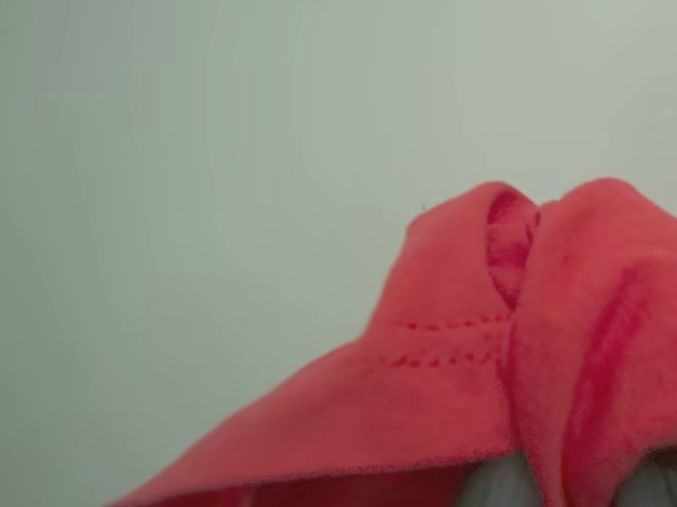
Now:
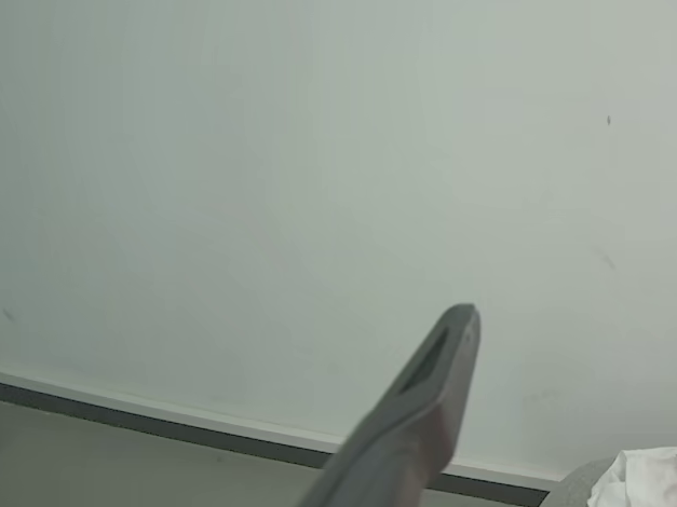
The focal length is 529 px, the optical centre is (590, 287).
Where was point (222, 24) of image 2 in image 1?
[33, 150]
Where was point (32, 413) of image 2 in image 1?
out of view
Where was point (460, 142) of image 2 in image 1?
[294, 247]
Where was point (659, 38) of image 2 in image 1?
[468, 152]
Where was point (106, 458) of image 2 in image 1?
out of view
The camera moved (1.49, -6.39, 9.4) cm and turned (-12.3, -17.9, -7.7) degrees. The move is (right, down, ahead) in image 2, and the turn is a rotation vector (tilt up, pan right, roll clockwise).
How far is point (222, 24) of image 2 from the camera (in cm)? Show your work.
In image 1: (33, 150)
Lens distortion: too large to triangulate
Depth by eye: about 57.1 cm
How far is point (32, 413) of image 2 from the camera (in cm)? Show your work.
In image 1: out of view, so can't triangulate
Depth by eye: about 83.5 cm
